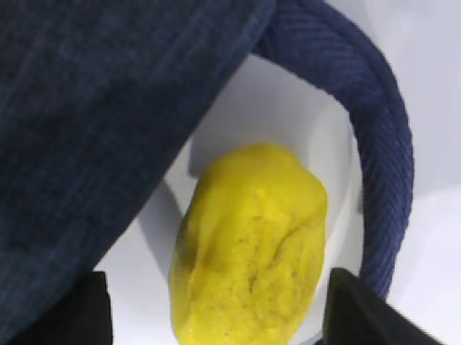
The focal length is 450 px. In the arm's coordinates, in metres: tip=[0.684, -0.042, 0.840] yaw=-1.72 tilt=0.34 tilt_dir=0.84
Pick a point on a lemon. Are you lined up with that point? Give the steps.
Lemon: at (248, 257)
Going straight down, the gripper lands at: (215, 299)
Offset right in the image ≈ 0.008 m
Offset up in the image ≈ 0.012 m
Image right, in the arm's axes = (cos(yaw), sin(yaw)) = (cos(-1.72), sin(-1.72)) = (-0.149, -0.989)
Image up, in the arm's axes = (-sin(yaw), cos(yaw)) = (0.989, -0.149)
Move = offset right * image right + offset up * image up = 0.008 * (-0.149, -0.989) + 0.012 * (0.989, -0.149) = (0.011, -0.010) m
Target = tip + move = (0.684, -0.042) + (0.011, -0.010) = (0.695, -0.052) m
Length of the move = sqrt(0.011^2 + (-0.010)^2) = 0.015 m
Lined up (within 0.02 m)? 0.015 < 0.02, so yes
